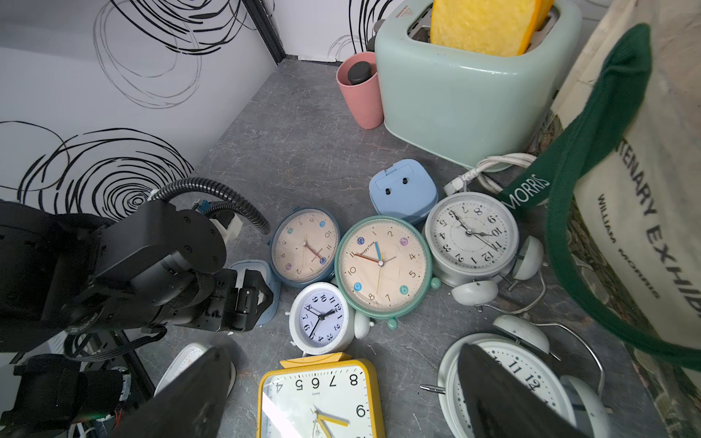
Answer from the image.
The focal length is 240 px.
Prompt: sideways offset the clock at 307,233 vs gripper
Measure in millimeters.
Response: left 61 mm

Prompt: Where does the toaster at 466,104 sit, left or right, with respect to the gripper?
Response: right

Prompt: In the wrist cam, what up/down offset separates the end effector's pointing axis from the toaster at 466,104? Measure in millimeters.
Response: up 71 mm

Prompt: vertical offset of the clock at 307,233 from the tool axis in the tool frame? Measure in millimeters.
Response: down 111 mm

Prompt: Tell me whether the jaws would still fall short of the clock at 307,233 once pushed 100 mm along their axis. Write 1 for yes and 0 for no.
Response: 1

